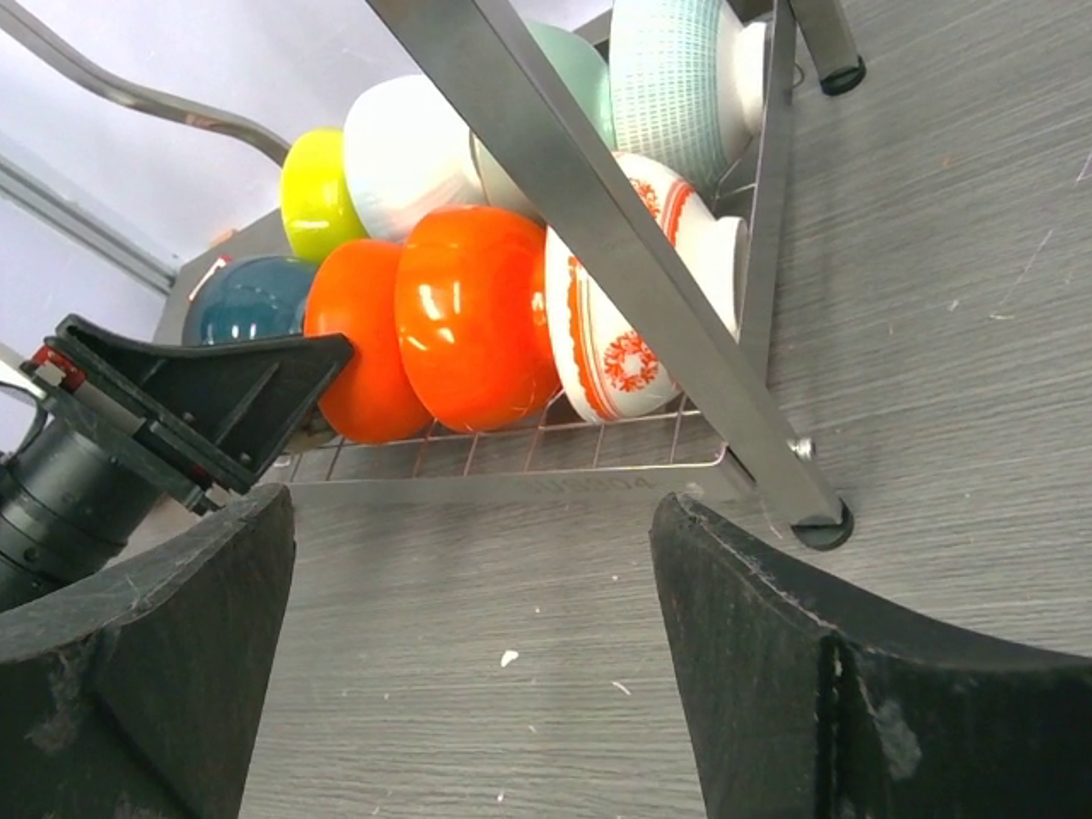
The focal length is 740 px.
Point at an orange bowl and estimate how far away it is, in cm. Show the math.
Position in the image: (476, 357)
Opposite edges: (462, 206), (485, 429)
Size in the image = sqrt((485 - 462)^2 + (429 - 206)^2) = 224 px
Physical size ≈ 10.1 cm
Depth = focal length * physical size / size in the image = 740 * 10.1 / 224 = 33.4 cm
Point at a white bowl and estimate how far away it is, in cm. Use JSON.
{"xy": [412, 174], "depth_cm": 40.2}
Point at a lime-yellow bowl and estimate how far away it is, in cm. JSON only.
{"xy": [321, 226], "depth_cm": 45.1}
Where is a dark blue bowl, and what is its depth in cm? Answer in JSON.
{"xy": [246, 302], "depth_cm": 40.1}
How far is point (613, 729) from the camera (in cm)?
31.6
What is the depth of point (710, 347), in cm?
20.4
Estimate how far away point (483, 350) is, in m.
0.31
